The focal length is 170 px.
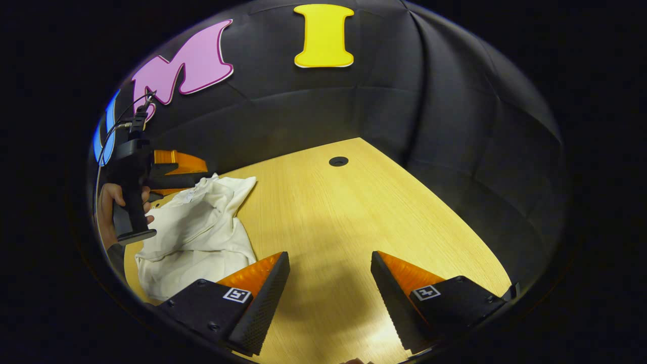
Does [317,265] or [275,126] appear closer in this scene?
[317,265]

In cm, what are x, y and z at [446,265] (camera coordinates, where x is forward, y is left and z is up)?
(16.7, -18.9, -13.9)

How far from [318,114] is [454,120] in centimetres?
45.0

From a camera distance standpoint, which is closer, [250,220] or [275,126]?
[250,220]

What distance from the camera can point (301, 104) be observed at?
1.309 feet

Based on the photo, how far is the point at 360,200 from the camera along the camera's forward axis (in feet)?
1.04

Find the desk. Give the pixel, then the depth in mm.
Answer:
(354, 217), 284 mm

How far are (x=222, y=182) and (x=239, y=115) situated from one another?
225 mm

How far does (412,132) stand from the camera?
50.6cm

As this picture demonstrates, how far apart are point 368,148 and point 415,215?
1.020 ft

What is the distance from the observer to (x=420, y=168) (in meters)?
0.54

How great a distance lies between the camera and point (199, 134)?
1.111 feet

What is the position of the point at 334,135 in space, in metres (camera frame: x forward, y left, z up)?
(0.529, -0.036, 0.199)

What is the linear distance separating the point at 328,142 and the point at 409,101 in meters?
0.35

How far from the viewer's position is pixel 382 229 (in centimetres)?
25.2

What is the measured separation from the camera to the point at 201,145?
0.37 meters

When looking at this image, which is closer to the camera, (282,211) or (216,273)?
(216,273)

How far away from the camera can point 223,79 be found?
250mm
